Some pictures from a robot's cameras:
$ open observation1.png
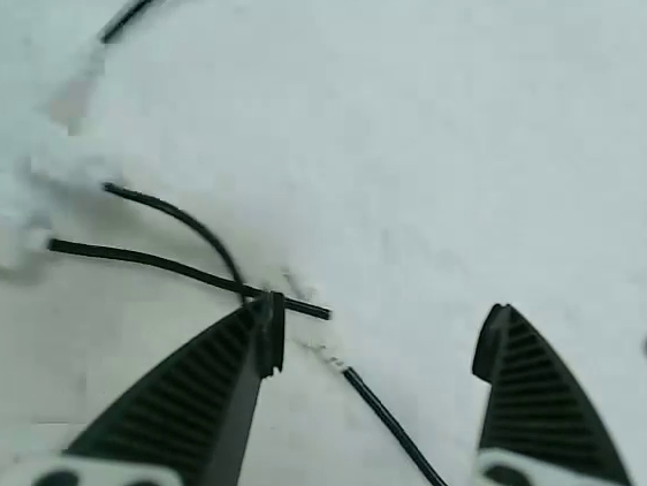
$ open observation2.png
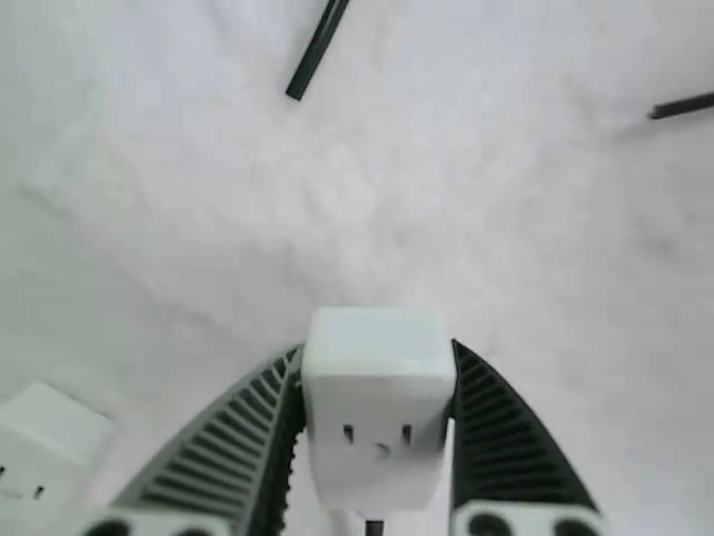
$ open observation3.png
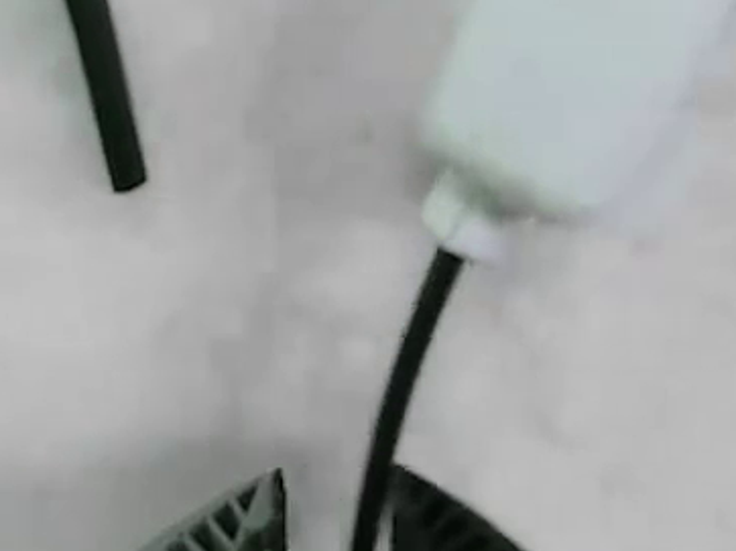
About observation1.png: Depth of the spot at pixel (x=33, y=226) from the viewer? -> That's 0.239 m.
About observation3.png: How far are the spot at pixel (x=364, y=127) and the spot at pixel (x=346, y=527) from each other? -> Close to 0.065 m.
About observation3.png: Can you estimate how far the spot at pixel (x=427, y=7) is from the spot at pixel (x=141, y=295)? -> About 0.049 m apart.
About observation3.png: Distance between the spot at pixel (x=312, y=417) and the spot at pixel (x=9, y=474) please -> About 0.042 m.
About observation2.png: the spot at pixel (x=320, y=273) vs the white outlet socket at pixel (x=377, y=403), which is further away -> The spot at pixel (x=320, y=273) lies farther out.
